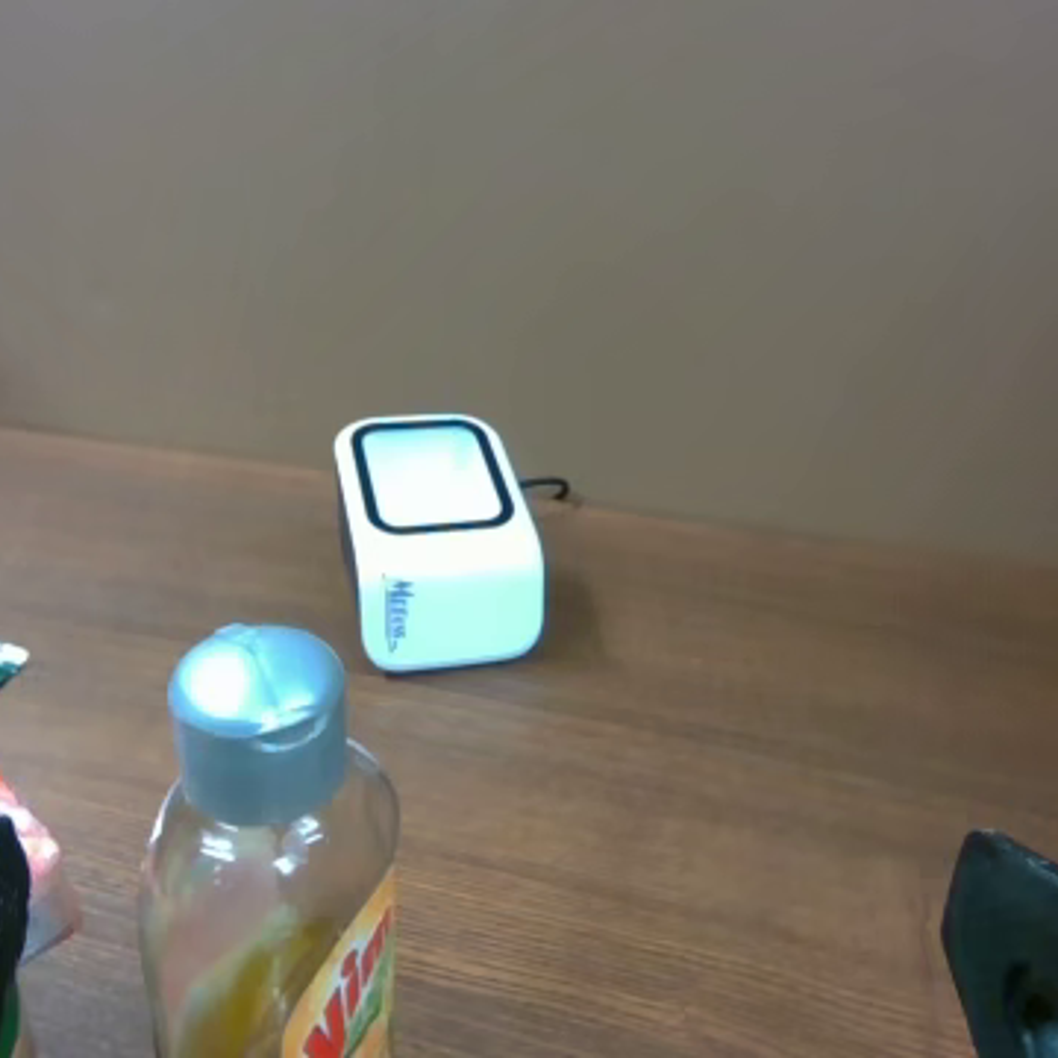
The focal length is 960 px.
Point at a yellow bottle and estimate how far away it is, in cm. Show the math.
Position in the image: (265, 900)
Endpoints: (150, 839), (394, 847)
Size in pixels = √((394 − 150)² + (847 − 839)²) = 244 px
Physical size ≈ 4.7 cm
Distance from the camera = focal length × physical size ÷ size in pixels = 960 × 4.7 ÷ 244 = 18.5 cm
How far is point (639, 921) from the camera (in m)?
0.327
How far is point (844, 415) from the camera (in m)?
0.579
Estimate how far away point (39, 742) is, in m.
0.400
